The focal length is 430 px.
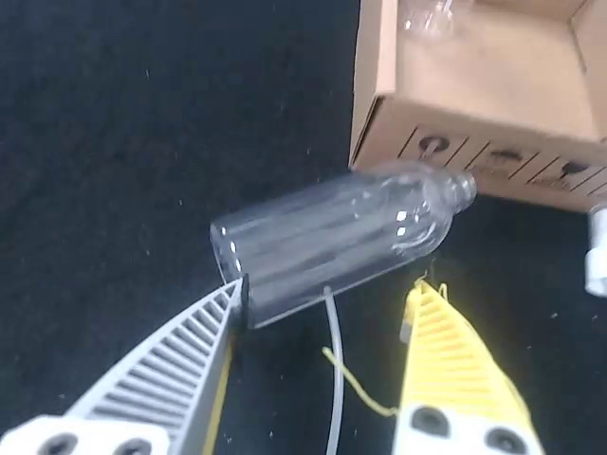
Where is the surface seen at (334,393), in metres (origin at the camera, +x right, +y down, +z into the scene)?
(0.016, 0.067, 0.168)

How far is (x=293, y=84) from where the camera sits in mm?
243

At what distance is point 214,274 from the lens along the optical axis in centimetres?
18.6

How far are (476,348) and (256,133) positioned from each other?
0.523 feet

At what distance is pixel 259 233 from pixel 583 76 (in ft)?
0.804

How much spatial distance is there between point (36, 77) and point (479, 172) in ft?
0.739

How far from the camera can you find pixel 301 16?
0.882ft

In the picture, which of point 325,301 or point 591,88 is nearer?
point 325,301

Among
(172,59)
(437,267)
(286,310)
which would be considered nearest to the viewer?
(286,310)

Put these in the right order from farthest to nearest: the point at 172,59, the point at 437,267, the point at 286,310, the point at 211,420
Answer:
the point at 172,59, the point at 437,267, the point at 286,310, the point at 211,420

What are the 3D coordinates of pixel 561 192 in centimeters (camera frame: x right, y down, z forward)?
(13.1, -1.4, 21.0)

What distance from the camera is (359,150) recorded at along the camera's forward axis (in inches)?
7.93

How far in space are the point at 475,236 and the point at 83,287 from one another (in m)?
0.177

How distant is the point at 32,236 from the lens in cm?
18.5

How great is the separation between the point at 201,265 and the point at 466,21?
23.5cm

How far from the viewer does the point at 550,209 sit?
221 millimetres

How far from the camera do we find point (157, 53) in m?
0.241

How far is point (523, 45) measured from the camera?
0.281m

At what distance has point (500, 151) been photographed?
184 millimetres

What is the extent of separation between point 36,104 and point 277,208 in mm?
139

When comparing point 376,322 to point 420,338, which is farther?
point 376,322

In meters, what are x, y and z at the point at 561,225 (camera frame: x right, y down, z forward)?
(0.135, 0.002, 0.217)

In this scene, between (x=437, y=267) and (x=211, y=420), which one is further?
(x=437, y=267)
